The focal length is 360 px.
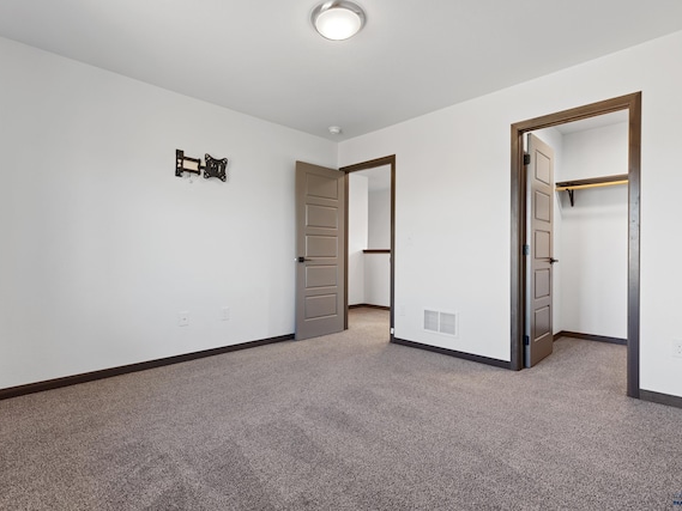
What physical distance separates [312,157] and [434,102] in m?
1.63

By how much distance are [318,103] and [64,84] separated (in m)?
2.11

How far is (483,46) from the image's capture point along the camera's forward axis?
8.56 ft

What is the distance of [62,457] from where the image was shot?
1.72 meters

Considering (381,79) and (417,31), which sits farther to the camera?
(381,79)

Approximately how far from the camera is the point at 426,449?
6.12 ft

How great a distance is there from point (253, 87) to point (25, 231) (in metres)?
2.13

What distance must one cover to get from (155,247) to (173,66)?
1523 mm

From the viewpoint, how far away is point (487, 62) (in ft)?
9.31

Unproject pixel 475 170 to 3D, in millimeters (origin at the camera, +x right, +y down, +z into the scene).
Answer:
(1283, -816, 3491)

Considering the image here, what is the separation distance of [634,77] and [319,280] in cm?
337

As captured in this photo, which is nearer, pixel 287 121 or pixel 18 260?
pixel 18 260

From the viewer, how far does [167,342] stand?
10.7 ft

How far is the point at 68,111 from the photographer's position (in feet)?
8.87

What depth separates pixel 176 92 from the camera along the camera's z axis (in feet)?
10.9

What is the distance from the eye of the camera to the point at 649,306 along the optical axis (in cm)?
257

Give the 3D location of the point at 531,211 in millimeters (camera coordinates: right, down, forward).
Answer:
(1735, -404, 3339)

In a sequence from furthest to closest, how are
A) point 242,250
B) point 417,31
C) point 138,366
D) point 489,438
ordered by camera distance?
point 242,250, point 138,366, point 417,31, point 489,438

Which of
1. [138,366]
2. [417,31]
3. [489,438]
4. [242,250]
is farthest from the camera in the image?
[242,250]

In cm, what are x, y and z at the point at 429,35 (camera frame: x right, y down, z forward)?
(60, -151, 247)

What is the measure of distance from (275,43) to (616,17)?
7.23ft

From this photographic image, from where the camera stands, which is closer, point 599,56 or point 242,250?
point 599,56

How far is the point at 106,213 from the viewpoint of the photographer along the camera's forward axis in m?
2.89
